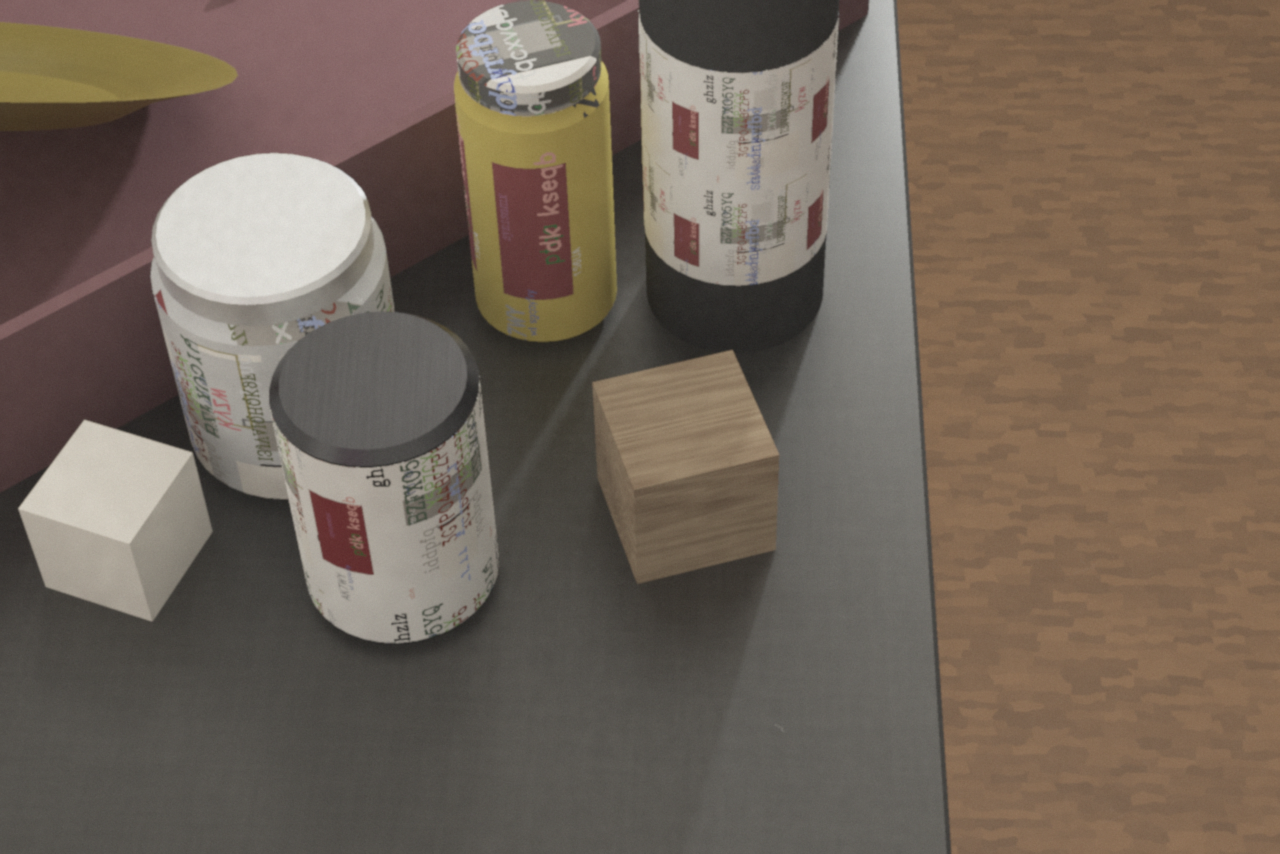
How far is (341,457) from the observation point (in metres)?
0.781

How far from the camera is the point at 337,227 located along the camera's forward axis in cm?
85.0

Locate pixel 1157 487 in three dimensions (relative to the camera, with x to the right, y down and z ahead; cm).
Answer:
(47.6, 5.6, 210.7)

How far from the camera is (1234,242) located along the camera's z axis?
2319 millimetres

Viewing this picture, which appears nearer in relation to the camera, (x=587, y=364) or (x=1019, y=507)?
(x=587, y=364)

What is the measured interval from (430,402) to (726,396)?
0.128 meters

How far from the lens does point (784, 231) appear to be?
912 mm

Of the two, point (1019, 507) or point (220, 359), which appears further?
point (1019, 507)

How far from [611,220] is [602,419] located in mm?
106

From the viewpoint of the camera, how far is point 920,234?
233.6 cm

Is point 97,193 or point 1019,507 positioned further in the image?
point 1019,507

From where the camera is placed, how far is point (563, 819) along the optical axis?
0.809 metres

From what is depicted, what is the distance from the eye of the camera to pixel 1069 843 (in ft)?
6.098

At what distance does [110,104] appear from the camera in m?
0.925

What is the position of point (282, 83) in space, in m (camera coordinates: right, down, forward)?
(-0.168, -0.161, 1.076)

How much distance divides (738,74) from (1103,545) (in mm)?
1296

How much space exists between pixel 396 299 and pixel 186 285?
0.535ft
